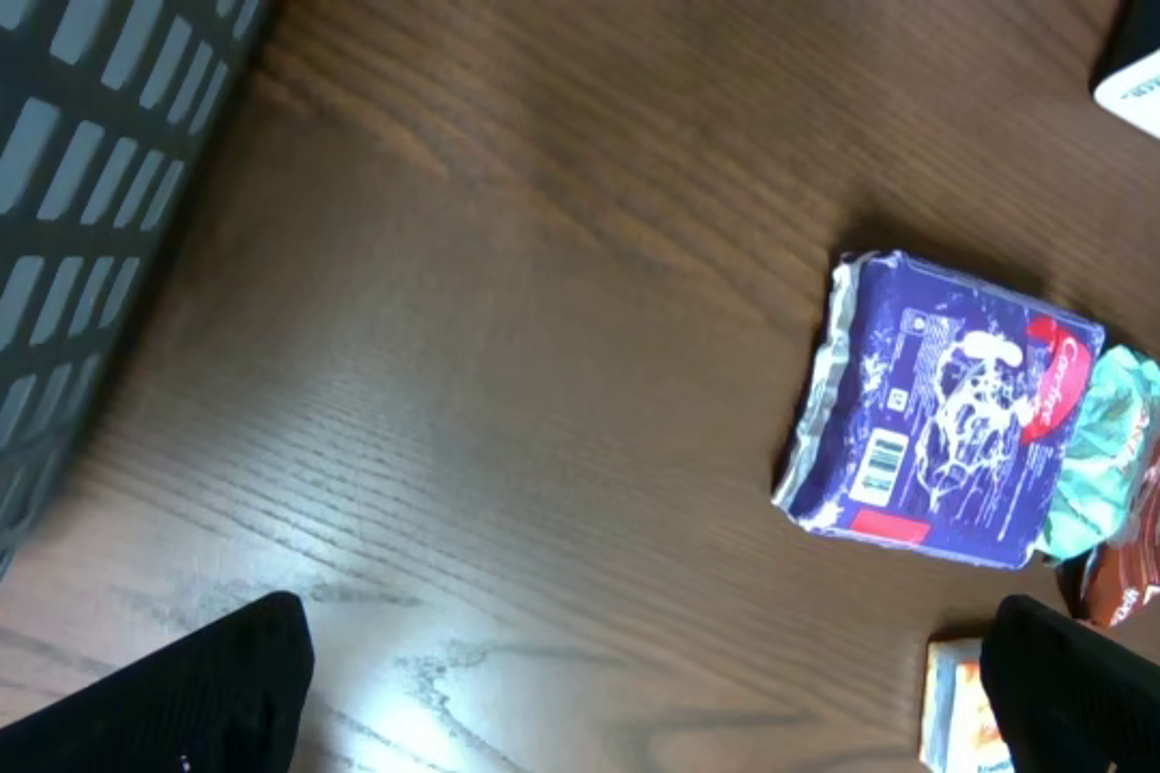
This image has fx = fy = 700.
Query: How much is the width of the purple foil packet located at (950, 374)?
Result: ~123 millimeters
